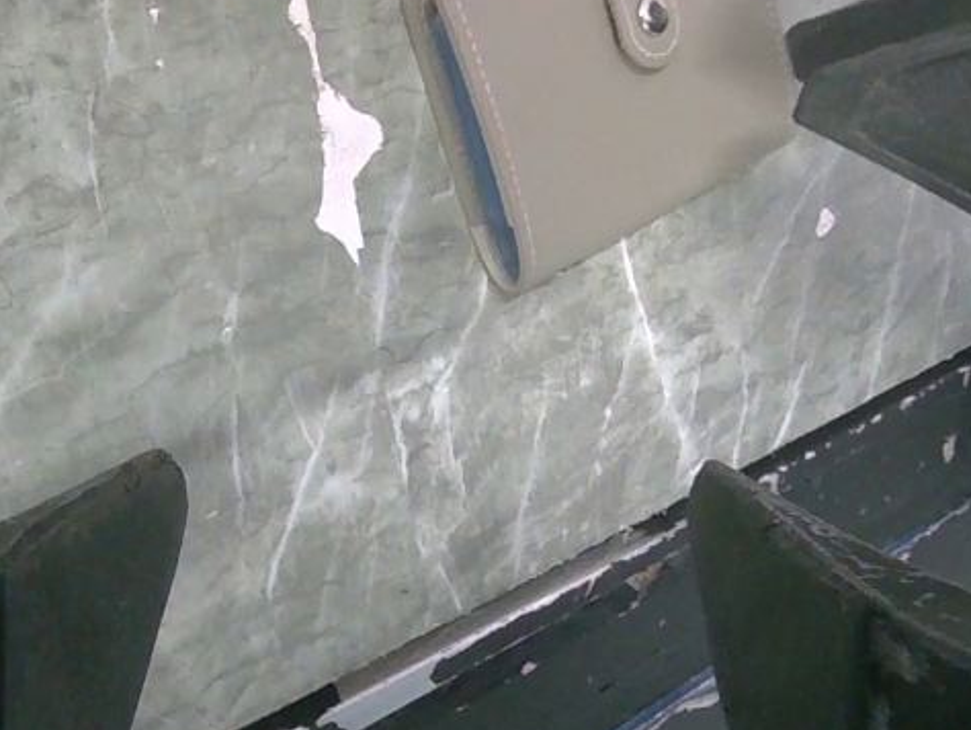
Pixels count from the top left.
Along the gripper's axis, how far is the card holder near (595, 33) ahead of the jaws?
4.4 in
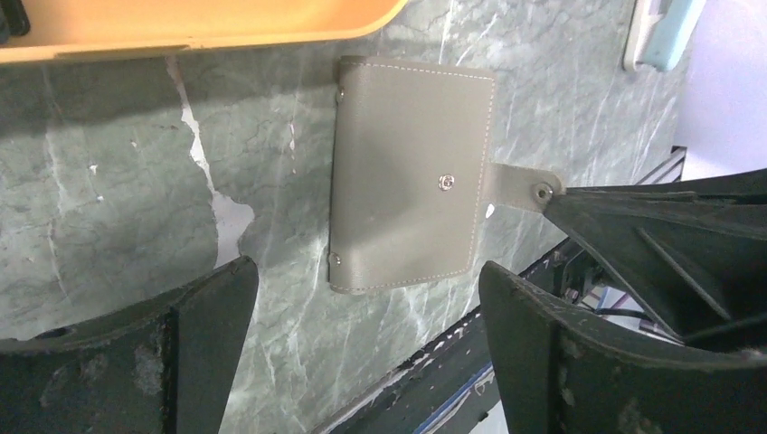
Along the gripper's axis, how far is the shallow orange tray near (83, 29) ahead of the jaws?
1.0 in
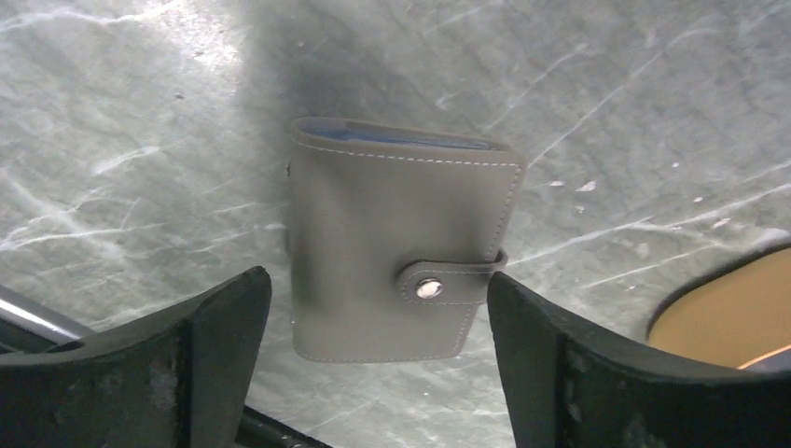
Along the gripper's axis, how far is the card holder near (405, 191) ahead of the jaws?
0.3 in
